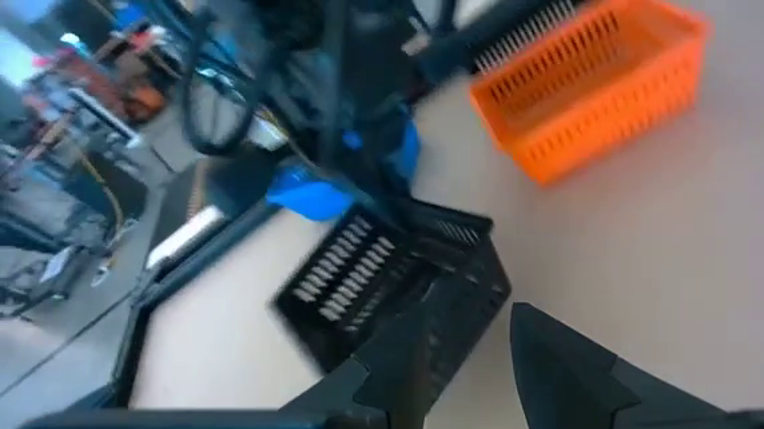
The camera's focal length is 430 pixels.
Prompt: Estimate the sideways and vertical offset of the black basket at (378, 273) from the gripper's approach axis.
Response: Left by 5 centimetres; down by 8 centimetres.

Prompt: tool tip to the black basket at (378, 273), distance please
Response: Approximately 22 centimetres.

